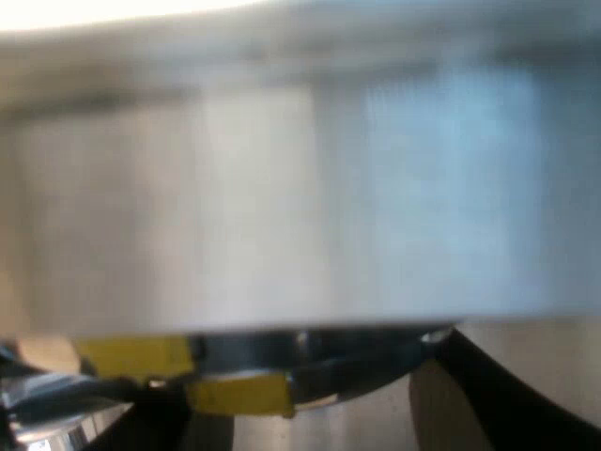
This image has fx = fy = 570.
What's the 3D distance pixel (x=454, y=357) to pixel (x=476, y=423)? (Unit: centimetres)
About 2 cm
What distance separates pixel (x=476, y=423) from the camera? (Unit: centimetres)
About 10 cm
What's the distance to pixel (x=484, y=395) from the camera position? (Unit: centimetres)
About 11 cm
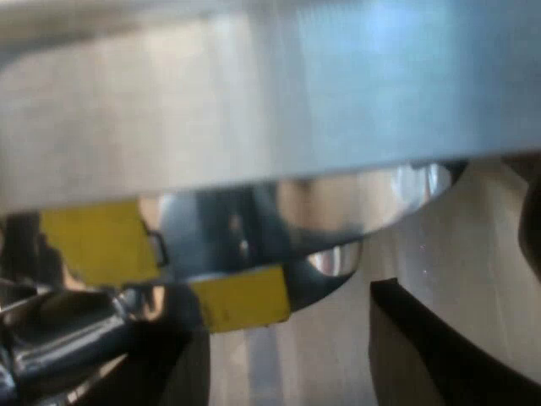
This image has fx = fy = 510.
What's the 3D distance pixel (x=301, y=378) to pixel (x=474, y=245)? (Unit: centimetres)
About 8 cm
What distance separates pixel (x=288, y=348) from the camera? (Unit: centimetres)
About 18 cm
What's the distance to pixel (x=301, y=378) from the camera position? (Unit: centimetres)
About 18 cm
